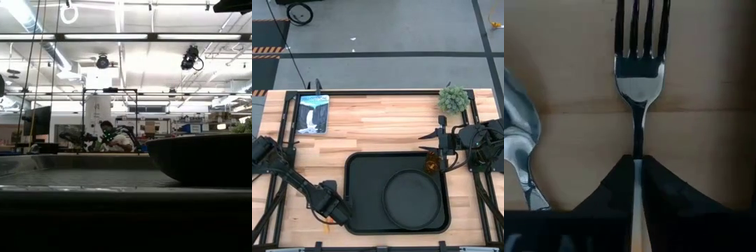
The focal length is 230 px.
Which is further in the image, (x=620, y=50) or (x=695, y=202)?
(x=620, y=50)

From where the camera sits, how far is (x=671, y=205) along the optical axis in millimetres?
63

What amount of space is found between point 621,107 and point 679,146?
36 millimetres

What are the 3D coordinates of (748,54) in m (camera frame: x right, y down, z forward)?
(0.053, -0.032, 0.104)

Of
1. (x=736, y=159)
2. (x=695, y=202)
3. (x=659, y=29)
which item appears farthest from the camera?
(x=736, y=159)

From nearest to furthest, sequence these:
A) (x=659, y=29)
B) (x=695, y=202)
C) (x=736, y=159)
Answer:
(x=695, y=202) → (x=659, y=29) → (x=736, y=159)

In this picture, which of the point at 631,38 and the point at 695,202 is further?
the point at 631,38

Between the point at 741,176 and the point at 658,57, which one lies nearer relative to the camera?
the point at 658,57

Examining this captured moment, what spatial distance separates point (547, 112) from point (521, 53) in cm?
3.0

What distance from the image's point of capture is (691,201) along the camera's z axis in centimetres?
6.4

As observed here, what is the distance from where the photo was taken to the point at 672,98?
110 mm

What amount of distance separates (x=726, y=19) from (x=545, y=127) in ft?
0.318

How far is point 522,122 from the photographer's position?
101 mm

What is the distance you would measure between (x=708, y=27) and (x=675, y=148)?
0.190 ft

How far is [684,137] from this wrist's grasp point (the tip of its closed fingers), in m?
0.028

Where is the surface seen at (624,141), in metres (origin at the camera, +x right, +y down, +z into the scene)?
(-0.003, 0.008, 0.116)

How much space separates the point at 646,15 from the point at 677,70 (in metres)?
0.028

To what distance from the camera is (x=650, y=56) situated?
10.0 cm

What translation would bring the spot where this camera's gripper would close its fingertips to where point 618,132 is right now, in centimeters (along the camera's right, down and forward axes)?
(-1.0, -1.7, 0.5)

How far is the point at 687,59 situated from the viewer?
0.104m

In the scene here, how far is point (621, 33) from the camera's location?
0.098m

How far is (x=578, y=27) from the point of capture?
0.324 feet

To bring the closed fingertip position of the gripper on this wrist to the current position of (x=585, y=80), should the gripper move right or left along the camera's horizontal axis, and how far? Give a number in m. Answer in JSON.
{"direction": "left", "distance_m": 0.025}

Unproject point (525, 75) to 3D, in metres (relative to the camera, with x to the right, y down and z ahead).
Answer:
(-0.049, -0.024, 0.104)

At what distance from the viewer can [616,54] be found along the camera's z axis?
100 mm

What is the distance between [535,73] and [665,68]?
0.200ft
